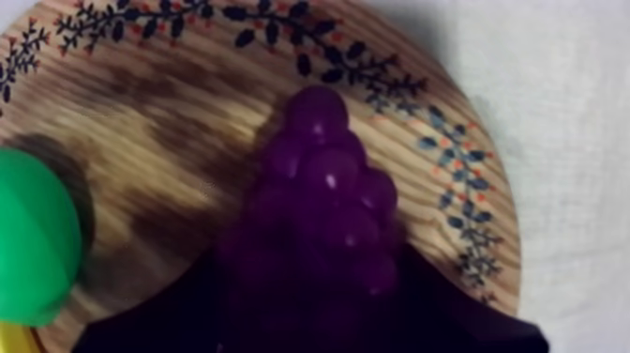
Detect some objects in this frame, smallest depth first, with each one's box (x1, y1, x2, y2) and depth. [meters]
- green plastic object: [0, 148, 82, 326]; 0.085 m
- round wooden board: [0, 0, 520, 352]; 0.119 m

